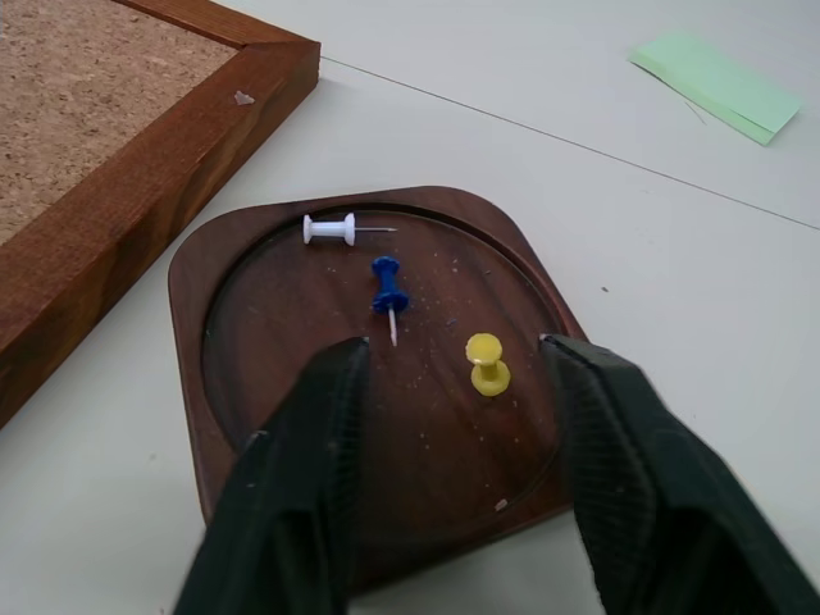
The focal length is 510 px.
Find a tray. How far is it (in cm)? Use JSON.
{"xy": [459, 467], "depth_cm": 10.6}
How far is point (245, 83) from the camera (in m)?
0.158
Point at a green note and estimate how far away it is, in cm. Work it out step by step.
Position in the image: (721, 86)
Endpoints: (649, 42), (784, 124)
Size in the image = sqrt((784 - 649)**2 + (124 - 42)**2) = 158 px
Physical size ~ 8.1 cm
Depth = focal length * physical size / size in the image = 510 * 8.1 / 158 = 26.1 cm
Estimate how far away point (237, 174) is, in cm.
15.4
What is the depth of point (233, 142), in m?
0.148
